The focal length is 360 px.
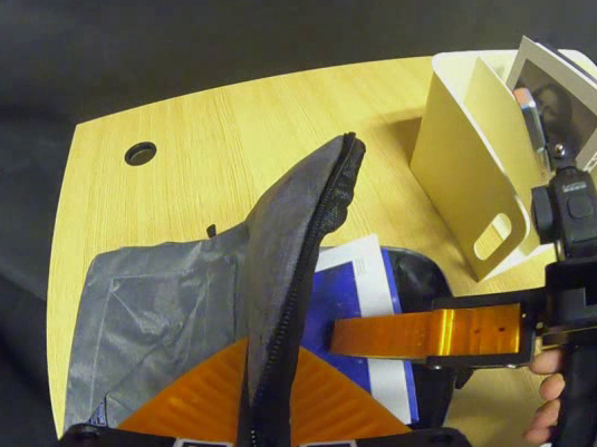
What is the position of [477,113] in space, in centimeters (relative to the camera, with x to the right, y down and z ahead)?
(24.9, -16.5, 42.4)

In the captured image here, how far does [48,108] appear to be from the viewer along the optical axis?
480 millimetres

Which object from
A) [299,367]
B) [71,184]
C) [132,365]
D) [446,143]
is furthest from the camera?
[71,184]

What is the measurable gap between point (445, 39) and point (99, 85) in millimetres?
695

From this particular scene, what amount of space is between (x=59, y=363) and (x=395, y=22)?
0.819 metres

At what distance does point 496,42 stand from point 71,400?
40.04 inches

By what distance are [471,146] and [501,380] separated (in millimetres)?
302

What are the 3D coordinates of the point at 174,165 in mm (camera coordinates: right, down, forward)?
(-188, -99, 512)

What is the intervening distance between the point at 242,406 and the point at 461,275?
1.243 ft

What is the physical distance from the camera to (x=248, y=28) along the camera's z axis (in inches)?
19.09

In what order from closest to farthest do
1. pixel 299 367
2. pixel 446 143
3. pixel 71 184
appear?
pixel 299 367 → pixel 446 143 → pixel 71 184

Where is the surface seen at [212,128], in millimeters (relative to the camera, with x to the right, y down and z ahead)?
(-140, -177, 555)

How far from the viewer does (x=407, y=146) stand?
527 mm

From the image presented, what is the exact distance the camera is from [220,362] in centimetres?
11.9

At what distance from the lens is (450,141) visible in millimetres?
386

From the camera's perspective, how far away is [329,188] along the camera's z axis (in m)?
0.127

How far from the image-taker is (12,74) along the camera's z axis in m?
0.383

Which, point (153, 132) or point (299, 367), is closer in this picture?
point (299, 367)

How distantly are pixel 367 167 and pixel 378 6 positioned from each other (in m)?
0.343

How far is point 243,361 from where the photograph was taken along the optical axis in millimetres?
120

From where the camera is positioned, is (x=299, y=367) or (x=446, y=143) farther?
(x=446, y=143)

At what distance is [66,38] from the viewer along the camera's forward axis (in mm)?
375
